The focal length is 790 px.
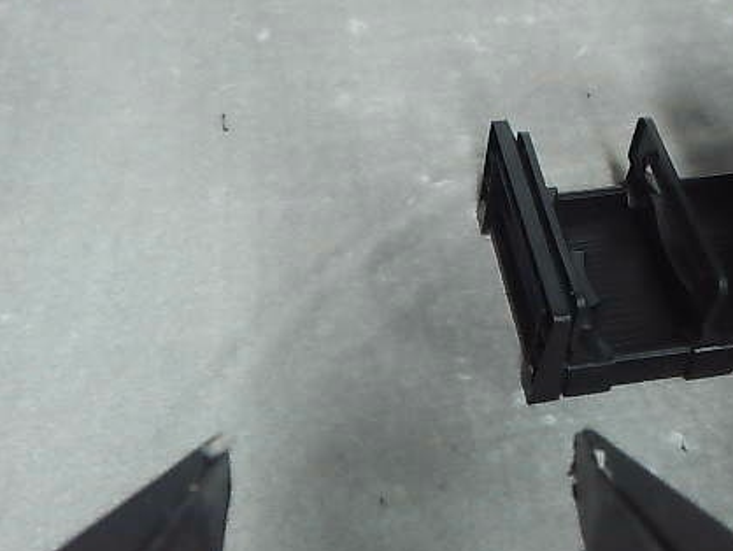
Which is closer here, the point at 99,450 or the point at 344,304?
the point at 99,450

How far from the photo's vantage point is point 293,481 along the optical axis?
37.6 cm

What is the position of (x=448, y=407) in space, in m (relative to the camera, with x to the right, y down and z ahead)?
(0.041, 0.066, 0.394)

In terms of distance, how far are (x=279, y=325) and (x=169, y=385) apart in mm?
63

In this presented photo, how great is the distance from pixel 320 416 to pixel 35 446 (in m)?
0.14

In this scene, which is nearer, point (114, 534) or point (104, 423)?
point (114, 534)

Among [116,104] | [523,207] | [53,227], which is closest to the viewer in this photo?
[523,207]

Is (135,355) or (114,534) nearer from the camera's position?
(114,534)

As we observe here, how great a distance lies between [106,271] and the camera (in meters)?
0.45

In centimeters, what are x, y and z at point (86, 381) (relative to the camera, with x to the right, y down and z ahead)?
(-14.0, 5.3, 41.0)

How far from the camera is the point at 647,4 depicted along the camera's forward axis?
0.56m

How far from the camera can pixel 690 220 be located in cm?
35.9

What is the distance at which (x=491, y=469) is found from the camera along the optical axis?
375 mm

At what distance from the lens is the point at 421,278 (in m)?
0.44

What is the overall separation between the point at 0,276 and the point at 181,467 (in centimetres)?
38.0

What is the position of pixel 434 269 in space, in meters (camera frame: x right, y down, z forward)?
(0.038, -0.003, 0.441)

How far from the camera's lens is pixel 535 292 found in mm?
361

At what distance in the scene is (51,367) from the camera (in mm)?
415

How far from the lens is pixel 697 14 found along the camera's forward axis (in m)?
0.56

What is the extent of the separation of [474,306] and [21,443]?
234mm

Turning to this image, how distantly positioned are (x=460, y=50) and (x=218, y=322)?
25.7 centimetres

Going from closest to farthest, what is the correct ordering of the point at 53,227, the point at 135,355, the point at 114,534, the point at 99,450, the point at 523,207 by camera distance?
1. the point at 114,534
2. the point at 523,207
3. the point at 99,450
4. the point at 135,355
5. the point at 53,227

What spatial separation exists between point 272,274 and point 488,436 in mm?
148
